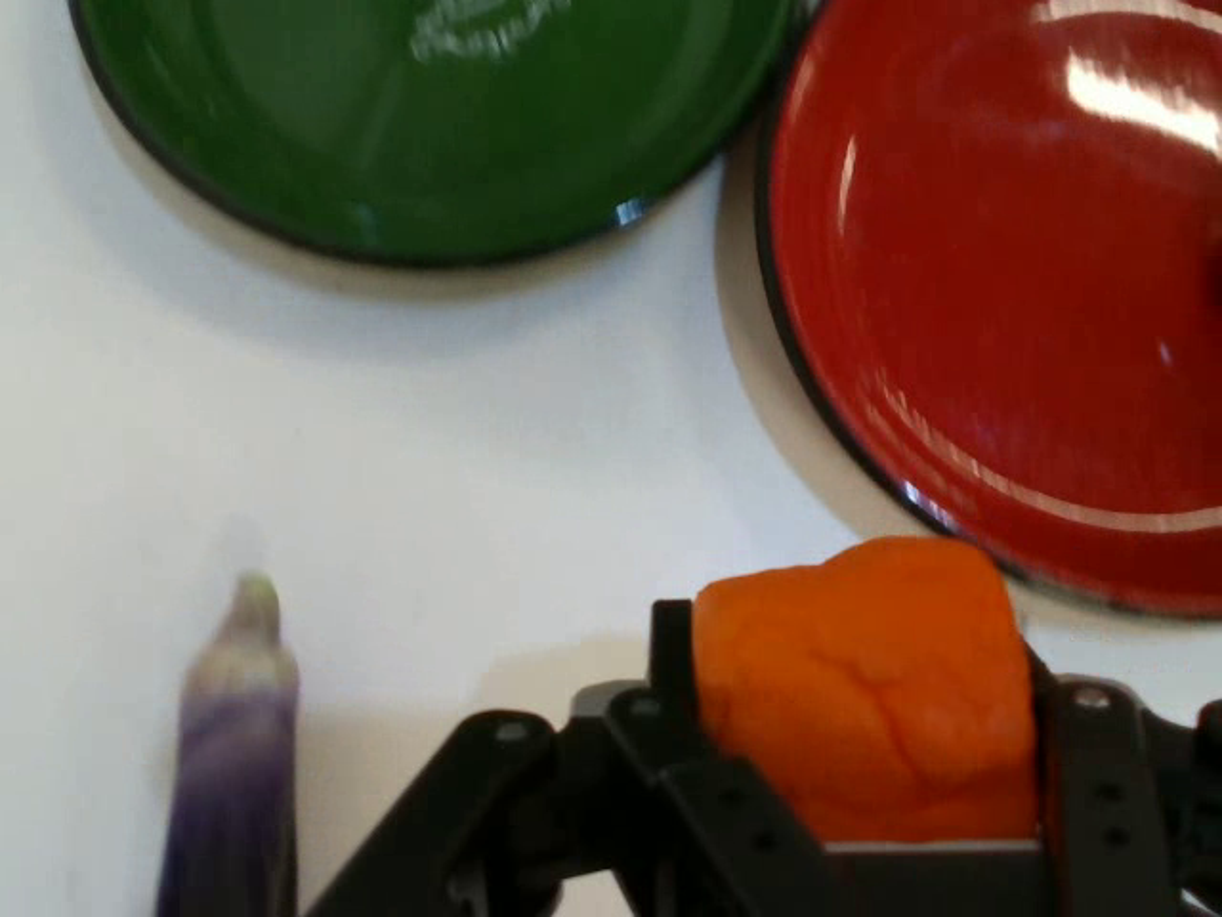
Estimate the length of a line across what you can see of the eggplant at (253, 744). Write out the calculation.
True size ≈ 2.9 cm
Endpoints: (178, 744), (294, 745)
Size in the image = √((294 − 178)² + (745 − 744)²) = 116 px
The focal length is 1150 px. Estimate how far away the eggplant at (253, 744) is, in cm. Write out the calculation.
Depth = focal length × true size ÷ size in the image = 1150 × 2.9 ÷ 116 = 28.8 cm
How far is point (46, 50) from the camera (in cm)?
36.9
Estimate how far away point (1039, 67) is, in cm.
36.4
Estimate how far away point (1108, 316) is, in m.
0.353
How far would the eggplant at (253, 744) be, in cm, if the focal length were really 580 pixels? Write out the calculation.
Depth = focal length × true size ÷ size in the image = 580 × 2.9 ÷ 116 = 14.5 cm
